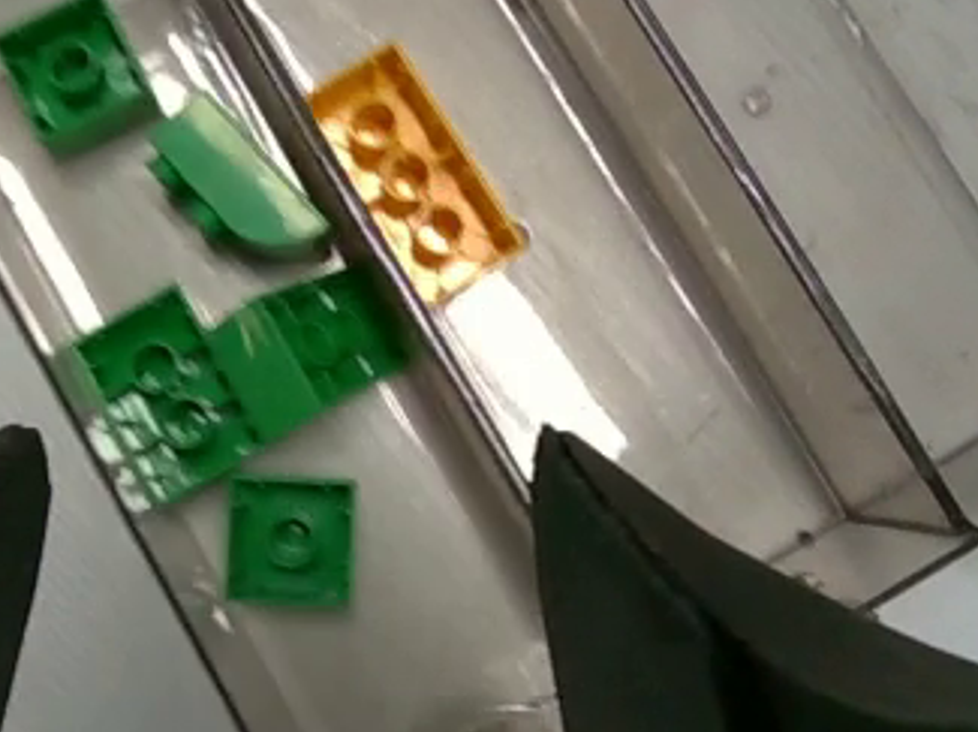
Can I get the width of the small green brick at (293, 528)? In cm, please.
3.0
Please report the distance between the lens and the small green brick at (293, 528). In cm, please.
29.5
